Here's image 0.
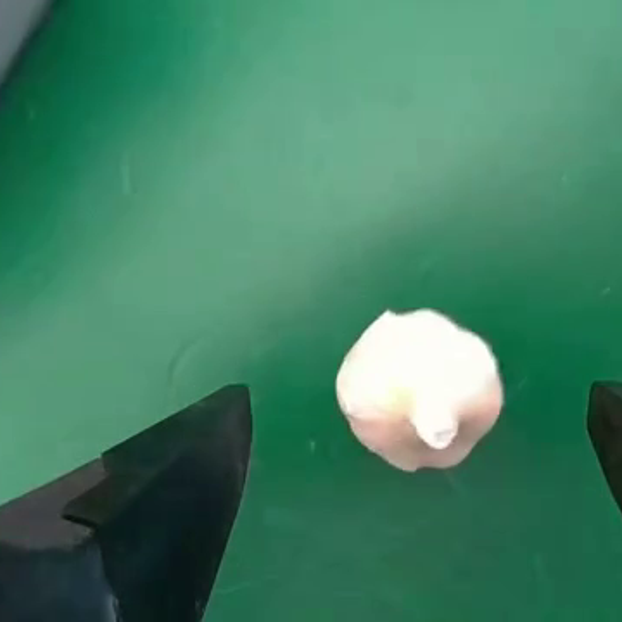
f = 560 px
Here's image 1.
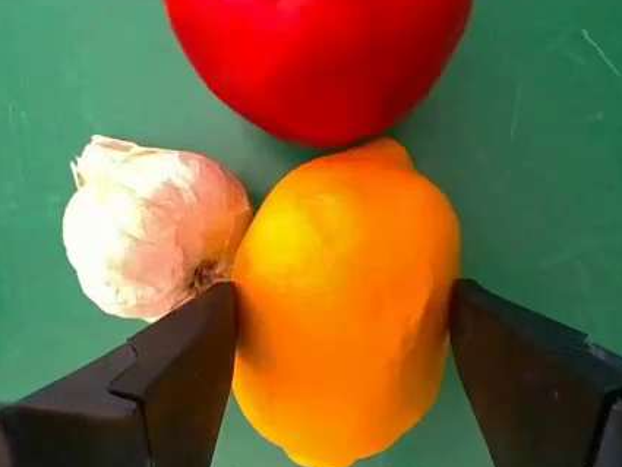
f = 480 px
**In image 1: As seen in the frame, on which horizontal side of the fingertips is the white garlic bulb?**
Left

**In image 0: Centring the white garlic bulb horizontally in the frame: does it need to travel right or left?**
Left

